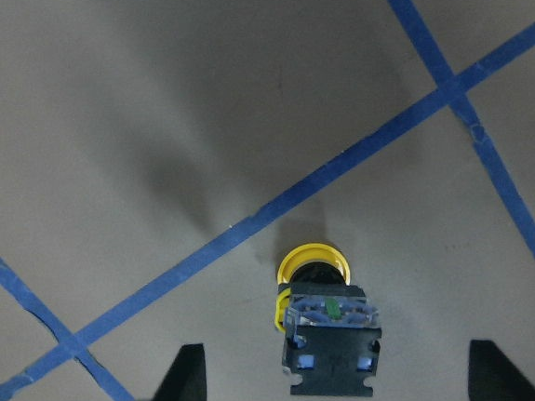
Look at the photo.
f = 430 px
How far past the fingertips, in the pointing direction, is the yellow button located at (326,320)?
0.005 m.
